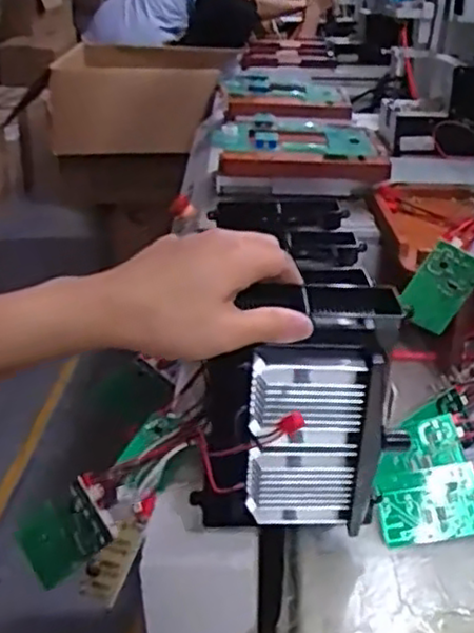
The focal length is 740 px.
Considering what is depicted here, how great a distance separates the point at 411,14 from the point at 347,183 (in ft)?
0.98

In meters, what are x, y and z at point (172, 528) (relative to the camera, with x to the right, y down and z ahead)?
(-0.052, 0.176, 0.644)

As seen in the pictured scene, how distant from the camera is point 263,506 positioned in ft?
1.80

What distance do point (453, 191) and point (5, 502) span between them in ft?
4.31

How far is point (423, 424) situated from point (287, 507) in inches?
6.91

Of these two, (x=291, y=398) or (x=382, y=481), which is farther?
(x=382, y=481)

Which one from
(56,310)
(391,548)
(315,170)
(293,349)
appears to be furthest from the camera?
(315,170)

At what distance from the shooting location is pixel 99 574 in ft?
2.09

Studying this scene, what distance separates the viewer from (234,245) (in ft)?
1.48

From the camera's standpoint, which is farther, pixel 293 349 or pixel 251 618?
pixel 251 618

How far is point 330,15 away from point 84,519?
2.54 m

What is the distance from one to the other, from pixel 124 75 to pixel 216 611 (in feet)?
6.13

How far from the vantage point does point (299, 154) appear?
88.0 cm

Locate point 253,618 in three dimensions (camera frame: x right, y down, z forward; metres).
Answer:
(0.016, 0.247, 0.628)

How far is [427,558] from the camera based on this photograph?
58.5 cm

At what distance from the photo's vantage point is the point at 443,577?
22.29 inches

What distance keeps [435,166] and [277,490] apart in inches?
25.05

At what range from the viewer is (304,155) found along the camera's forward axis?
0.88 metres

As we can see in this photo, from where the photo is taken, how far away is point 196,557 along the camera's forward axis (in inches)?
23.84

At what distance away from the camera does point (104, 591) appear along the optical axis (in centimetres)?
63.0

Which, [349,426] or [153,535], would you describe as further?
[153,535]

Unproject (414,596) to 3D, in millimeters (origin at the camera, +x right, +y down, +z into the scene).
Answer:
(133, 206, 553)

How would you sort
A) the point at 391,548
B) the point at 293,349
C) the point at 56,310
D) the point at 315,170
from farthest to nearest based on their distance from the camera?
the point at 315,170 > the point at 391,548 > the point at 293,349 > the point at 56,310
